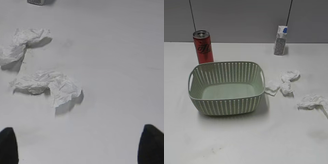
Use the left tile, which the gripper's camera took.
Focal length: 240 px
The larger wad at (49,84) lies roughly 282 millimeters from the fingertips.
